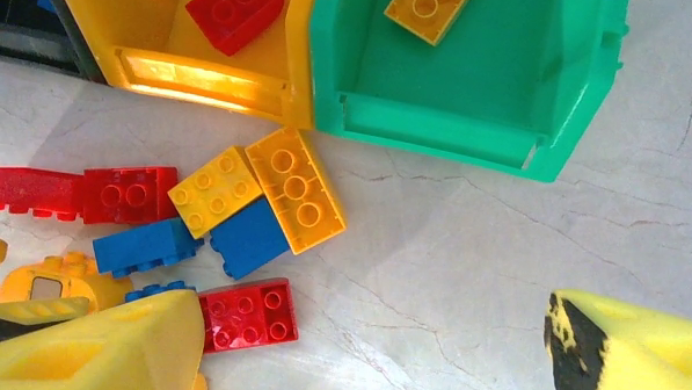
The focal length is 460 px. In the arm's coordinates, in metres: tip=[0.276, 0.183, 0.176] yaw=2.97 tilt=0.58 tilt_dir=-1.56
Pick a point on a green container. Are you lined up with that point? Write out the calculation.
Green container: at (580, 35)
Going straight down, the gripper lands at: (406, 235)
Error right in the picture ~ 0.077 m
Error up in the picture ~ 0.088 m
Picture right, in the arm's axes = (cos(yaw), sin(yaw)) = (cos(2.97), sin(2.97)) = (-0.985, 0.171)
Picture up, in the arm's axes = (-sin(yaw), cos(yaw)) = (-0.171, -0.985)
Move = error right * picture right + error up * picture up = 0.077 * (-0.985, 0.171) + 0.088 * (-0.171, -0.985) = (-0.091, -0.074) m
Goal = tip + move = (0.276, 0.183) + (-0.091, -0.074) = (0.185, 0.109) m
Distance to move = sqrt((-0.091)**2 + (-0.074)**2) = 0.117 m
Lined up (within 0.02 m)? 0.117 >= 0.02, so no
